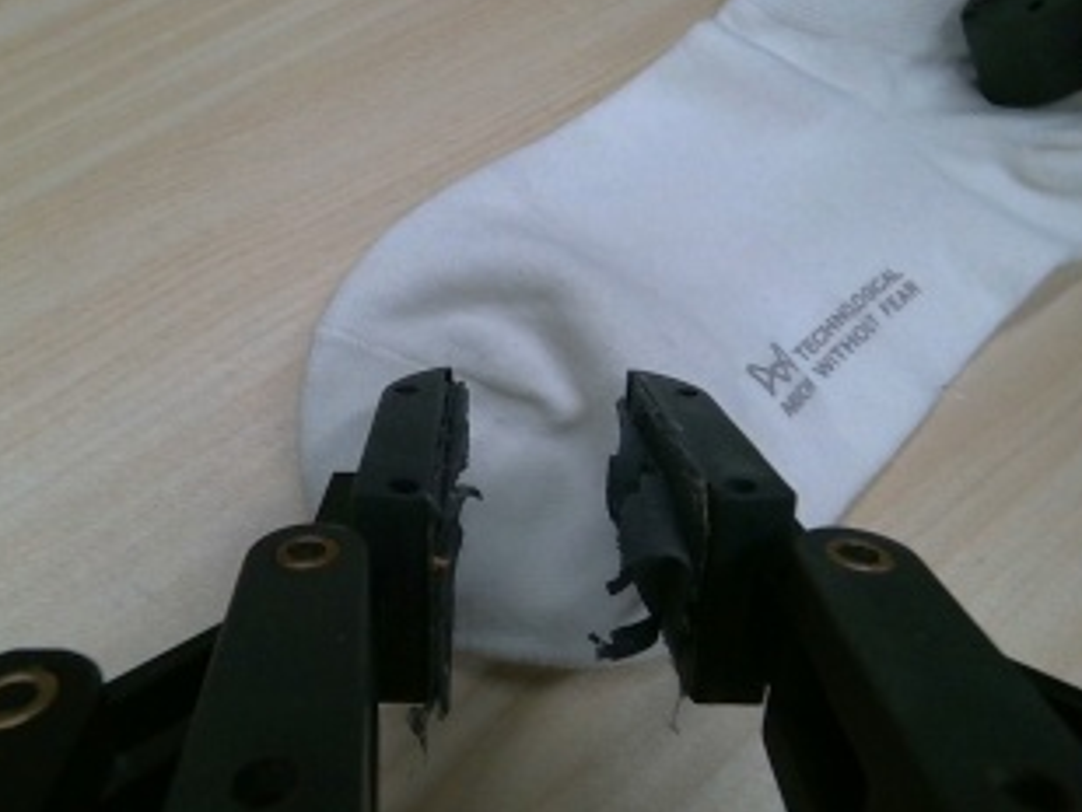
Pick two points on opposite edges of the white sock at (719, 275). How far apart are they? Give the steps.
True size ≈ 8.6 cm
Opposite edges: (602, 101), (861, 484)
Size in the image = √((861 − 602)² + (484 − 101)²) = 462 px
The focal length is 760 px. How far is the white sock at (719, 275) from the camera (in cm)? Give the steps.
Depth = focal length × true size ÷ size in the image = 760 × 8.6 ÷ 462 = 14.1 cm
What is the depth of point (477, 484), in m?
0.101
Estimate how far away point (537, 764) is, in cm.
9.7
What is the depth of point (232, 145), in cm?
13.8
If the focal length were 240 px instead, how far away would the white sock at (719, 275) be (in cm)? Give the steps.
Depth = focal length × true size ÷ size in the image = 240 × 8.6 ÷ 462 = 4.5 cm
